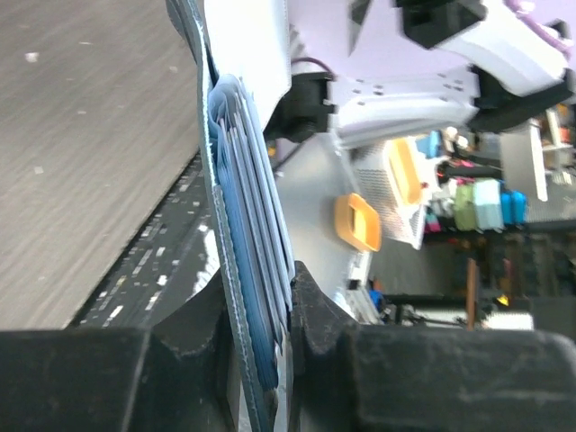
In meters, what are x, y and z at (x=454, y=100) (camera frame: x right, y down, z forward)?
(0.216, -0.151, 0.519)

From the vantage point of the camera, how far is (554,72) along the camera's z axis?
44.4 centimetres

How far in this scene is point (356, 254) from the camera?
992 mm

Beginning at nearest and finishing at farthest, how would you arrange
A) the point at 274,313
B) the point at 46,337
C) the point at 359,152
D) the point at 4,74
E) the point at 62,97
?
the point at 46,337 → the point at 274,313 → the point at 4,74 → the point at 62,97 → the point at 359,152

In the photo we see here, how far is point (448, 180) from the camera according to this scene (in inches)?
61.51

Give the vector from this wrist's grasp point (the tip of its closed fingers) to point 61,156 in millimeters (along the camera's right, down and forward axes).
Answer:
(-208, -76, 213)

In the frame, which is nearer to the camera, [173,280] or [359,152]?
[173,280]

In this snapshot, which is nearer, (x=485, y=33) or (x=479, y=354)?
(x=479, y=354)

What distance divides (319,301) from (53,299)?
1.094 ft

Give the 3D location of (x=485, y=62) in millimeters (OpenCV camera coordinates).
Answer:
(210, -163, 423)

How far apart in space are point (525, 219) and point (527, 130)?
187.25 inches

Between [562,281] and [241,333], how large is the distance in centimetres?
593.1

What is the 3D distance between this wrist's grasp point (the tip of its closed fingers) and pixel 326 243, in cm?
70.4

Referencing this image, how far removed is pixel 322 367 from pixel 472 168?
1593 mm

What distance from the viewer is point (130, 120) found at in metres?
0.435

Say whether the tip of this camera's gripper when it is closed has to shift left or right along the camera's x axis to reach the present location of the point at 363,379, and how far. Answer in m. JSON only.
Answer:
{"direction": "right", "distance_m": 0.017}

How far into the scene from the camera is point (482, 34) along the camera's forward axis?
0.377 meters

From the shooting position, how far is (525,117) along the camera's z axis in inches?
19.86

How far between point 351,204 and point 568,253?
5320mm

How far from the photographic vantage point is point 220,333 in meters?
0.080

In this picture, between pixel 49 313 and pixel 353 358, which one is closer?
pixel 353 358

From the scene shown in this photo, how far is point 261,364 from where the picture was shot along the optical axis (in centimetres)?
7.7

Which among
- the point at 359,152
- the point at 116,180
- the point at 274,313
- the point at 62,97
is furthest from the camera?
the point at 359,152

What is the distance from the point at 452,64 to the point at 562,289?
205.53 inches

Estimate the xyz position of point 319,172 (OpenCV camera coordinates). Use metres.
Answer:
(0.066, -0.095, 0.855)

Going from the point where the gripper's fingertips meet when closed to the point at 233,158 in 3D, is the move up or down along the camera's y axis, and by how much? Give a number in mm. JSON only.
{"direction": "up", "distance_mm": 32}

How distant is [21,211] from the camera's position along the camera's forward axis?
32.5cm
